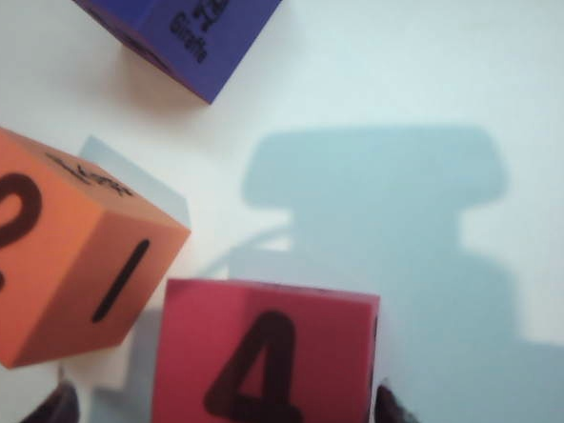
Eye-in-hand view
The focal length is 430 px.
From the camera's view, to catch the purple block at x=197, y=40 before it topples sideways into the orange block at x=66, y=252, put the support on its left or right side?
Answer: left
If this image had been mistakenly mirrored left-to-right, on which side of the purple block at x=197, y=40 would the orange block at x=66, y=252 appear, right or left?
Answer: right
